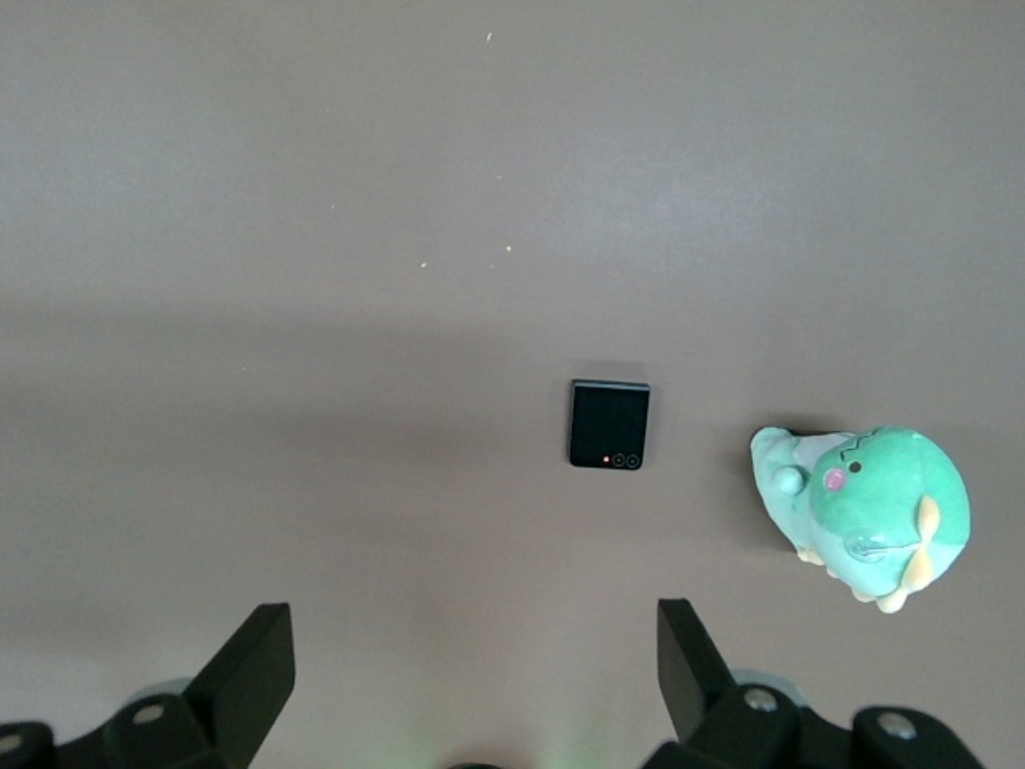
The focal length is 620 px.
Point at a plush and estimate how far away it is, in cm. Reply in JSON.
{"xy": [870, 505], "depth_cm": 42.7}
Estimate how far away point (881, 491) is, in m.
0.424
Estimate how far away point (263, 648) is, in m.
0.134
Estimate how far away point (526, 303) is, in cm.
57.5
